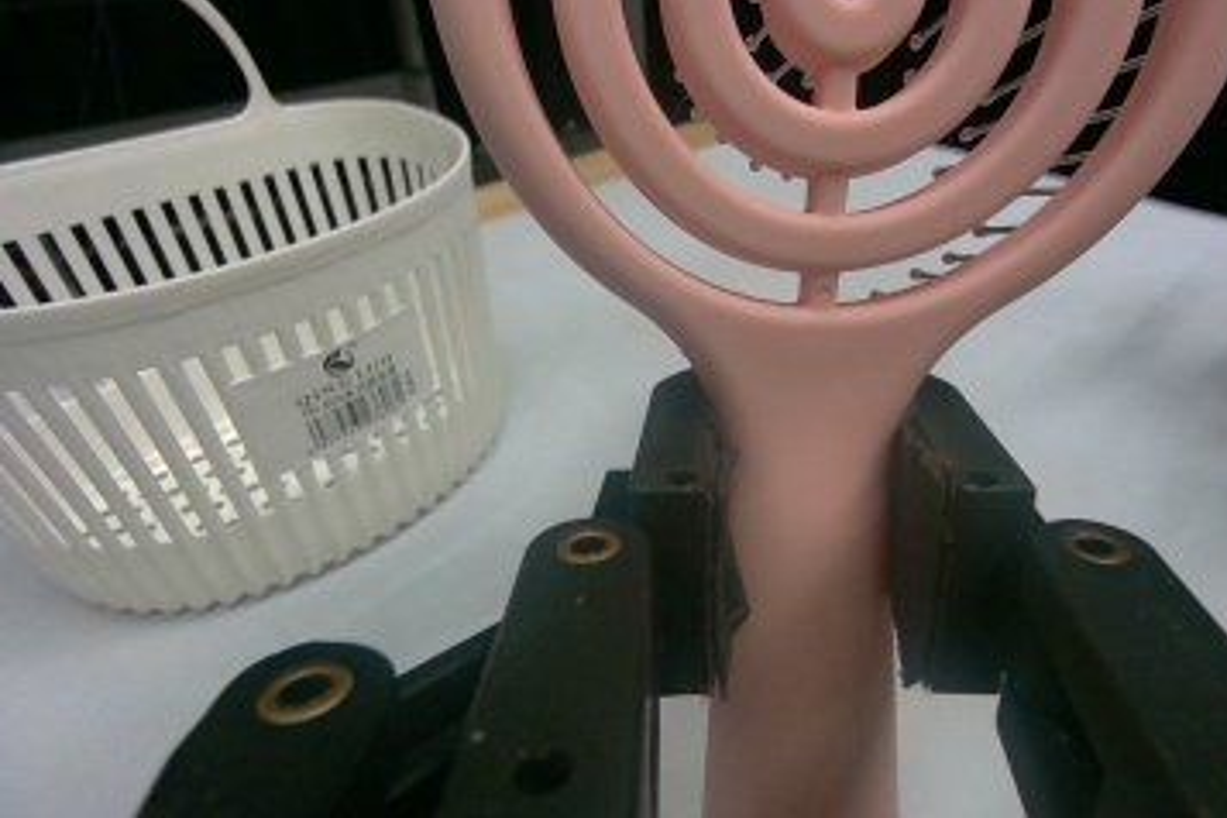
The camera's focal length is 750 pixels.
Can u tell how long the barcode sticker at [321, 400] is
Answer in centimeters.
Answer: 4.9 centimeters
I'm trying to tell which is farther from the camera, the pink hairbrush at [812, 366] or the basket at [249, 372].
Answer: the basket
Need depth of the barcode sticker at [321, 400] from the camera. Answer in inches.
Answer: 7.5 inches
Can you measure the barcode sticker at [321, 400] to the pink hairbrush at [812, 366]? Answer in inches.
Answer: 6.1 inches
